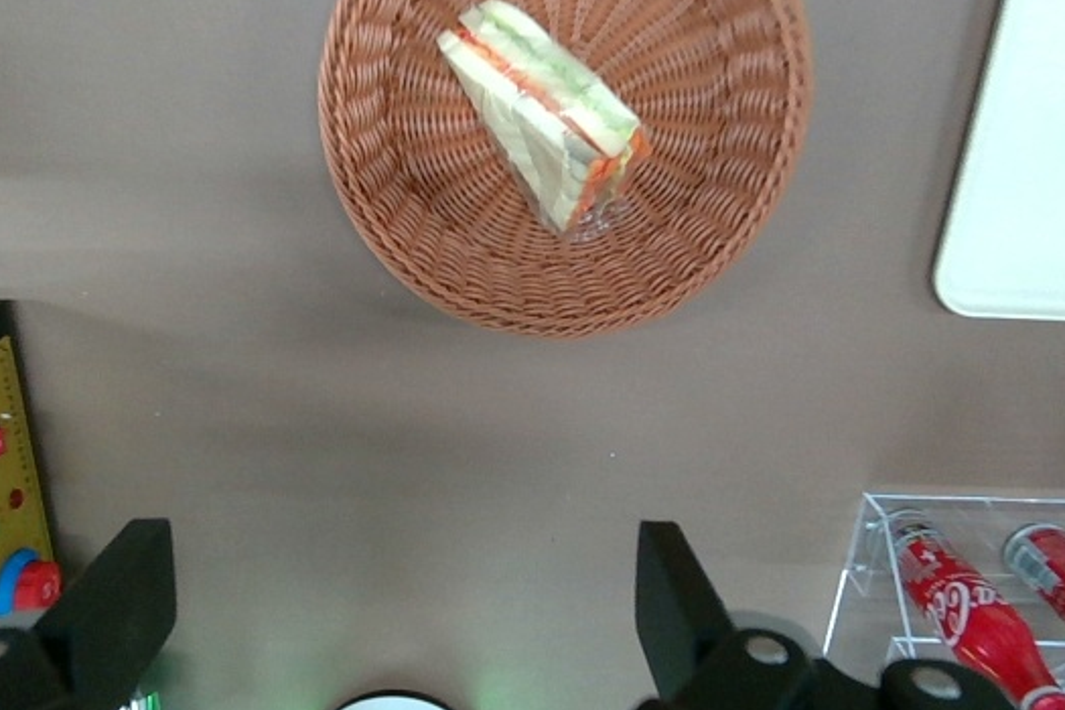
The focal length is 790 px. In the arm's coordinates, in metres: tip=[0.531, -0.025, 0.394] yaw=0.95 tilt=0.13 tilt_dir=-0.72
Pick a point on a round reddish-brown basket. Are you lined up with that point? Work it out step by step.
Round reddish-brown basket: pixel (404, 228)
Going straight down, the gripper lands at: (455, 191)
Error right in the picture ≈ -0.032 m
Error up in the picture ≈ -0.019 m
Picture right, in the arm's axes = (cos(yaw), sin(yaw)) = (cos(0.95), sin(0.95)) = (0.582, 0.813)
Picture up, in the arm's axes = (-sin(yaw), cos(yaw)) = (-0.813, 0.582)
Move = error right × picture right + error up × picture up = -0.032 × (0.582, 0.813) + (-0.019) × (-0.813, 0.582) = (-0.003, -0.037) m
Goal = tip + move = (0.531, -0.025) + (-0.003, -0.037) = (0.528, -0.062) m
Distance to move = √((-0.003)² + (-0.037)²) = 0.037 m
Lined up (within 0.02 m)? 0.037 ≥ 0.02, so no
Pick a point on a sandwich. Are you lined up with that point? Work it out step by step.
Sandwich: pixel (540, 116)
Going straight down, the gripper lands at: (455, 191)
Error right in the picture ≈ 0.049 m
Error up in the picture ≈ 0.058 m
Picture right, in the arm's axes = (cos(yaw), sin(yaw)) = (cos(0.95), sin(0.95)) = (0.582, 0.813)
Picture up, in the arm's axes = (-sin(yaw), cos(yaw)) = (-0.813, 0.582)
Move = error right × picture right + error up × picture up = 0.049 × (0.582, 0.813) + 0.058 × (-0.813, 0.582) = (-0.019, 0.074) m
Goal = tip + move = (0.531, -0.025) + (-0.019, 0.074) = (0.512, 0.049) m
Distance to move = √((-0.019)² + 0.074²) = 0.076 m
Lined up (within 0.02 m)? 0.076 ≥ 0.02, so no
